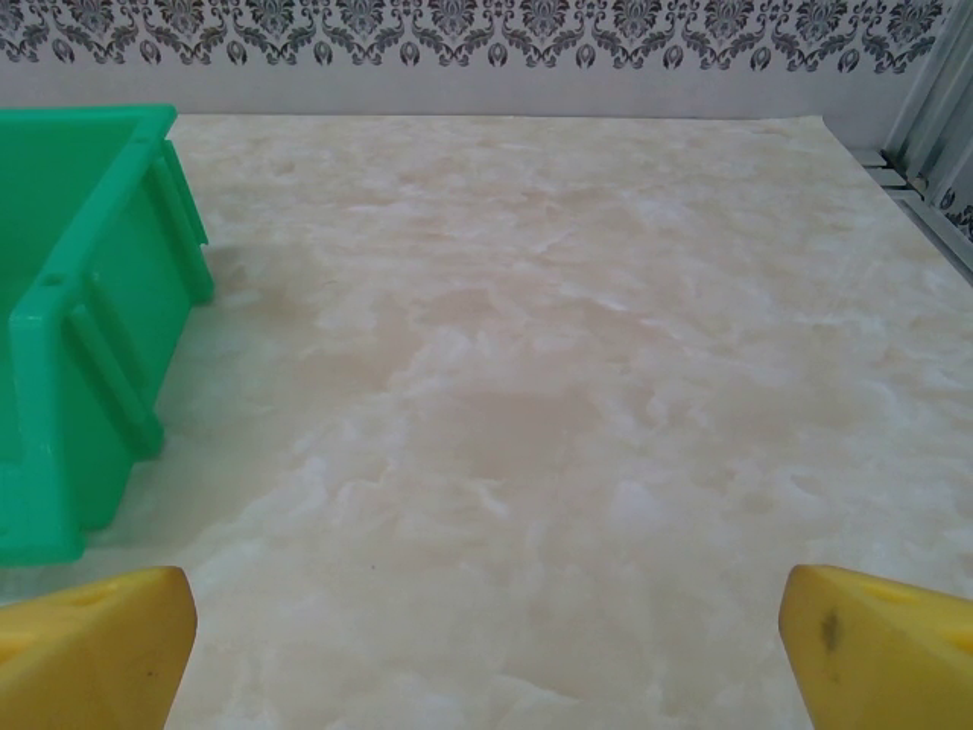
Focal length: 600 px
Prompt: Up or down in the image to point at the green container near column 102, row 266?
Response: up

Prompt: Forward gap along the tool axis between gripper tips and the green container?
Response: approximately 112 millimetres

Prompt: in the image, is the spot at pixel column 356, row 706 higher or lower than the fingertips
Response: lower

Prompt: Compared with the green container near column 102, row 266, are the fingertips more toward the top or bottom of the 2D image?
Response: bottom

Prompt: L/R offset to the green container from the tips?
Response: 120 millimetres to the left

